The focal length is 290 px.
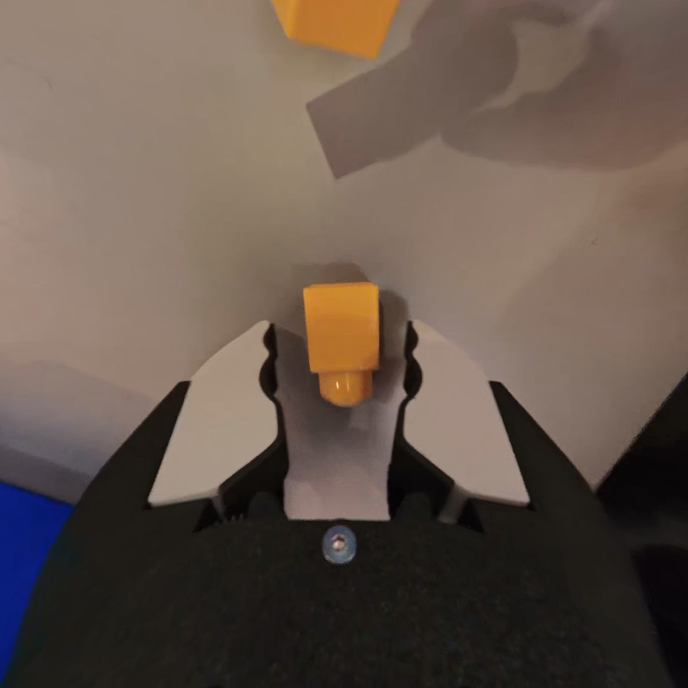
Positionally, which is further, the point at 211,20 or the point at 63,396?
the point at 63,396

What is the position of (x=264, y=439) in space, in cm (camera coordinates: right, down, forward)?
(-2.0, 2.4, 7.1)

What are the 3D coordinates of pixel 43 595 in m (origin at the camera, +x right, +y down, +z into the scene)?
(-0.049, 0.041, 0.047)

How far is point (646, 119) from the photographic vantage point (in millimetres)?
133

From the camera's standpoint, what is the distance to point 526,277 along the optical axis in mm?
151

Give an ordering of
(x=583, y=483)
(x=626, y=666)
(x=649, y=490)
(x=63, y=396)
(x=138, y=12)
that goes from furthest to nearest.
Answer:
(x=649, y=490), (x=63, y=396), (x=138, y=12), (x=583, y=483), (x=626, y=666)

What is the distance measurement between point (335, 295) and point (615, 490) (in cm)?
27.4

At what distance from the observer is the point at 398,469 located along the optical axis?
0.245 ft

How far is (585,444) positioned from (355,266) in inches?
6.83

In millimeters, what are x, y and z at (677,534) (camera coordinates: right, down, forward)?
(227, 130, 197)

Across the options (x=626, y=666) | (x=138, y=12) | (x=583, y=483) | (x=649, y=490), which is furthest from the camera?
(x=649, y=490)

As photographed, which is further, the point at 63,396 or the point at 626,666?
the point at 63,396

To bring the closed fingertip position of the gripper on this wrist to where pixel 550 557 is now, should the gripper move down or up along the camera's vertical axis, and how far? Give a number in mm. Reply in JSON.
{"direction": "down", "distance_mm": 47}

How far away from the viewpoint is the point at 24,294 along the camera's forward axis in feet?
0.501

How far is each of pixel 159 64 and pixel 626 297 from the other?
25.3 cm

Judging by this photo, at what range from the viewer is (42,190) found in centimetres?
14.1

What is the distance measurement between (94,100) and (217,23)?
0.215 feet

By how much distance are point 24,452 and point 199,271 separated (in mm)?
160

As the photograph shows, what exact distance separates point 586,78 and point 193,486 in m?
0.216

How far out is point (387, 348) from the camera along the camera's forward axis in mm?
160

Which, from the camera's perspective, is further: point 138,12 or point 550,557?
point 138,12

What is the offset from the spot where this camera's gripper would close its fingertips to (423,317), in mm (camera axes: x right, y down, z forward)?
(44, -5, 13)

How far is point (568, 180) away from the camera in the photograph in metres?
0.139

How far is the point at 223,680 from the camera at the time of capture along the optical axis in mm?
36

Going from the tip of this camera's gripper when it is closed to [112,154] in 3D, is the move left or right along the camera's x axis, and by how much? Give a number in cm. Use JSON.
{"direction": "left", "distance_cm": 10.9}

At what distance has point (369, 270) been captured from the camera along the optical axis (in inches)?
5.91

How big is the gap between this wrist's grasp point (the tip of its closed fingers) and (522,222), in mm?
104
